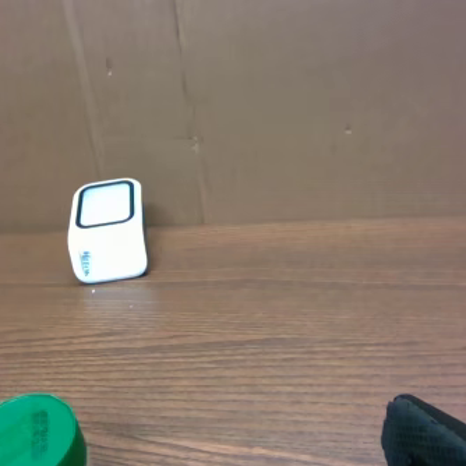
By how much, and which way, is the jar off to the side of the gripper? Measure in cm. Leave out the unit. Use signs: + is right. -7.3
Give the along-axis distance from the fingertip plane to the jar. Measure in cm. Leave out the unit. 8.6
